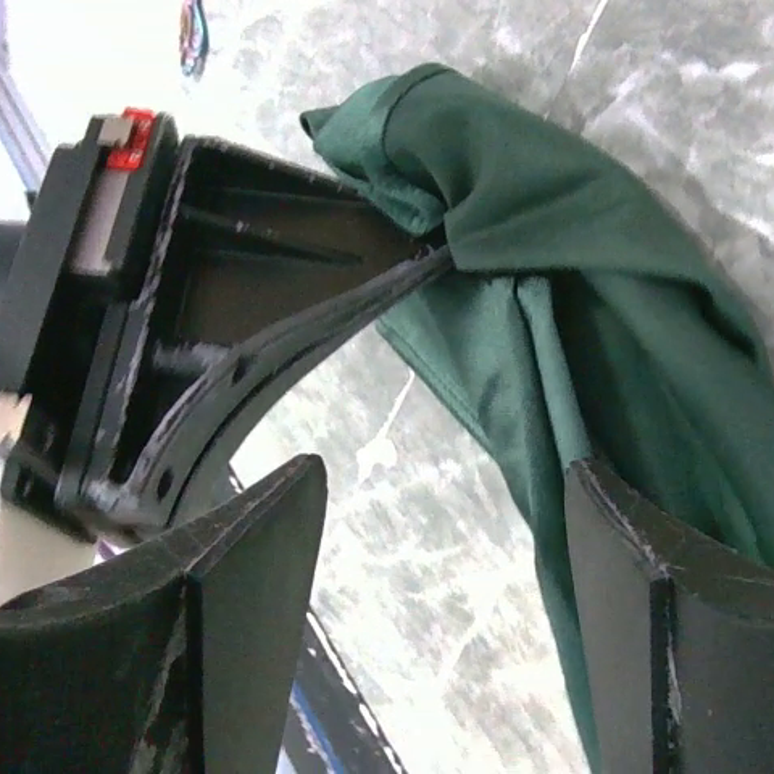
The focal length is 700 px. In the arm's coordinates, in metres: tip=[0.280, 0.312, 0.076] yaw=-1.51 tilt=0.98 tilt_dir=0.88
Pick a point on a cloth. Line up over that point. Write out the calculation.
Cloth: at (581, 342)
Where the gripper would land: (588, 422)
Gap right in the picture ≈ -0.007 m
Gap up in the picture ≈ 0.018 m
Picture right, in the arm's axes = (cos(yaw), sin(yaw)) = (cos(-1.51), sin(-1.51)) = (0.061, -0.998)
Picture up, in the arm's axes = (-sin(yaw), cos(yaw)) = (0.998, 0.061)
Move = gap right * picture right + gap up * picture up = -0.007 * (0.061, -0.998) + 0.018 * (0.998, 0.061) = (0.018, 0.008) m
New position = tip + move = (0.280, 0.312) + (0.018, 0.008) = (0.298, 0.320) m
Length of the move = sqrt(0.018^2 + 0.008^2) = 0.01970 m
Lined up before moving (within 0.02 m)? 0.01970 < 0.02, so yes
